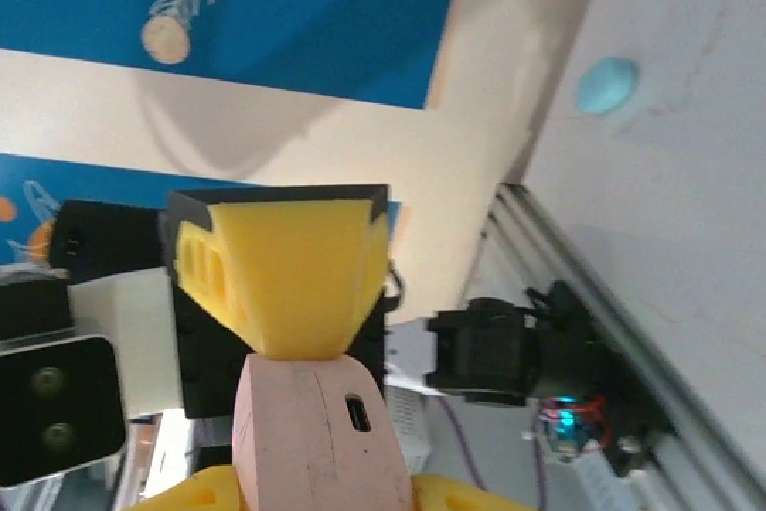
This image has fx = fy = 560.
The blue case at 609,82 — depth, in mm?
Roughly 482 millimetres from the viewpoint.
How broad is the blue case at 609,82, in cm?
Just about 5.0 centimetres.
